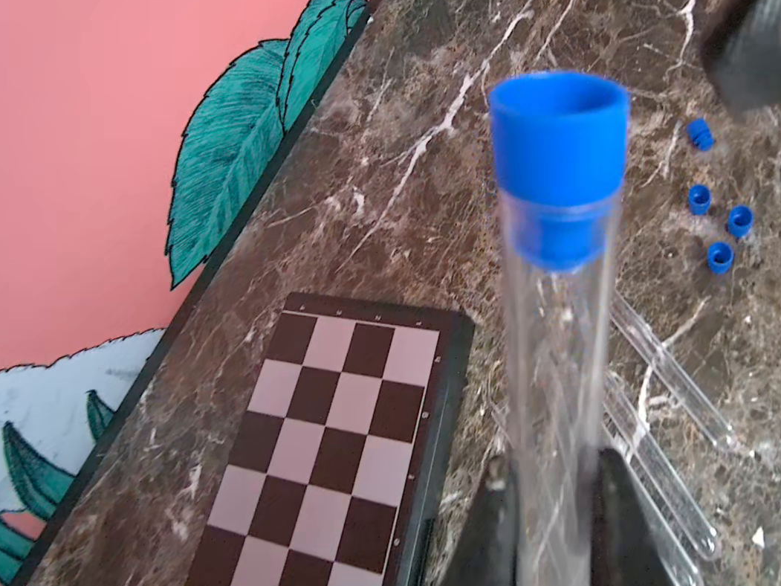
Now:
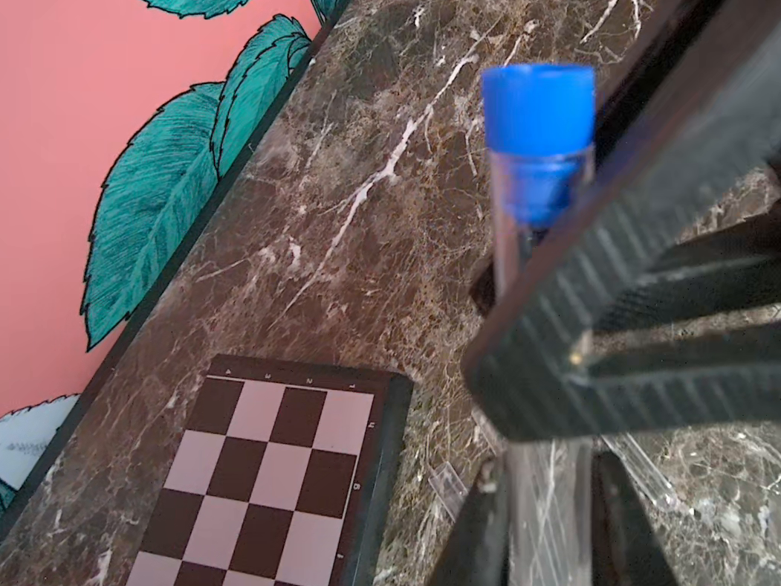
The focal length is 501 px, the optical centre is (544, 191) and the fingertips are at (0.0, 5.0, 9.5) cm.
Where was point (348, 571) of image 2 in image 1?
[418, 490]
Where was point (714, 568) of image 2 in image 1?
[774, 508]
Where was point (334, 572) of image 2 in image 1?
[406, 491]
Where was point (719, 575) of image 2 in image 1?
[780, 515]
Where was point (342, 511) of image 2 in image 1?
[411, 436]
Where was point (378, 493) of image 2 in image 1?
[444, 424]
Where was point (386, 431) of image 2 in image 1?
[450, 366]
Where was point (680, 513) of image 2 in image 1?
[740, 454]
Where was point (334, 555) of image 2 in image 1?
[405, 475]
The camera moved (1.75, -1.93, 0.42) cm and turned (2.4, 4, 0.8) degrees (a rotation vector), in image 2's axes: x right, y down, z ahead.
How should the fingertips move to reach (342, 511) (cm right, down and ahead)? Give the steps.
Match in image 1: (411, 436)
Lens distortion: small, but non-square pixels can throw off triangulation
Estimated depth ≈ 29.4 cm
Right of the camera ≈ -11.8 cm
Down from the camera ≈ 17.6 cm
From the fingertips = (right, down, depth) − fingertips = (-11.8, 17.6, 29.4) − (0.0, 5.0, 9.5) = (-11.8, 12.6, 19.9) cm
Between the fingers? no
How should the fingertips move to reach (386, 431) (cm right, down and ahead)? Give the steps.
Match in image 1: (450, 366)
Lens distortion: small, but non-square pixels can throw off triangulation
Estimated depth ≈ 31.3 cm
Right of the camera ≈ -9.9 cm
Down from the camera ≈ 14.1 cm
From the fingertips = (right, down, depth) − fingertips = (-9.9, 14.1, 31.3) − (0.0, 5.0, 9.5) = (-9.9, 9.1, 21.8) cm
Between the fingers? no
